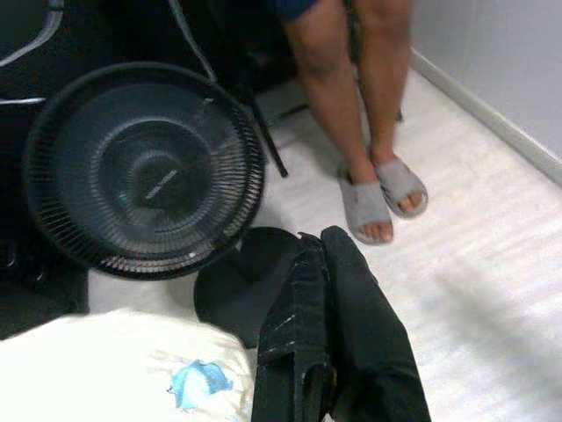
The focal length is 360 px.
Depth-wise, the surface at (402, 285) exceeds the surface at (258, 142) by 233 millimeters.
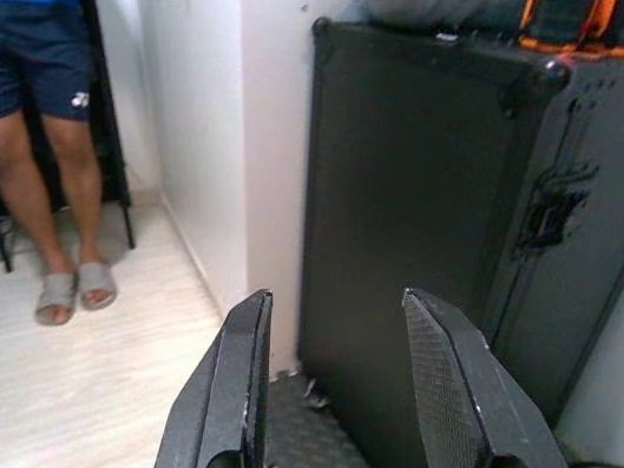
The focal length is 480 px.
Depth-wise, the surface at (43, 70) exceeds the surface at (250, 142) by 313 millimeters.
